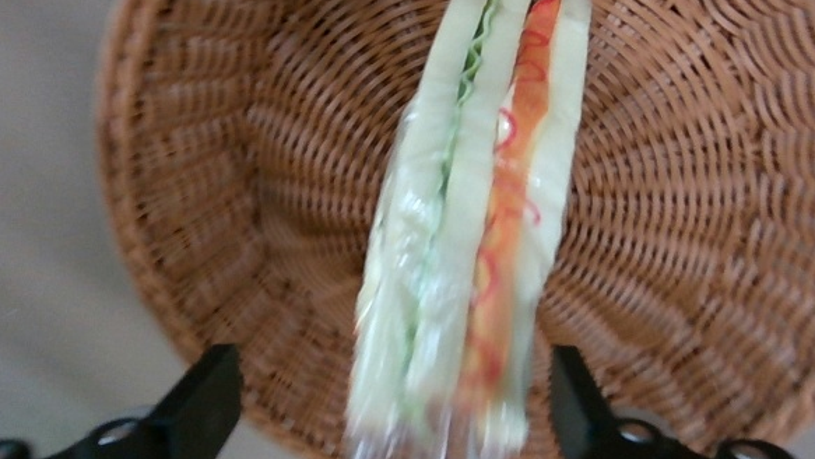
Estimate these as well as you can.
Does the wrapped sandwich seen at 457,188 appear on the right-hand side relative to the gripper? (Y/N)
Y
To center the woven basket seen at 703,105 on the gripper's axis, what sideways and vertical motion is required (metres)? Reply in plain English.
The alignment correction needed for the woven basket seen at 703,105 in the gripper's frame is 0.114m to the right and 0.073m up.
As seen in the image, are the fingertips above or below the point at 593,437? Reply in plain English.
The fingertips appear above the point at 593,437 in the image.
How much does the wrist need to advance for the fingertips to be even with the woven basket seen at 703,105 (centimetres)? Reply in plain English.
The approach-axis offset between the TCP and the woven basket seen at 703,105 is 5.7cm.
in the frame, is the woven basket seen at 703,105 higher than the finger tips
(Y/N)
Y.
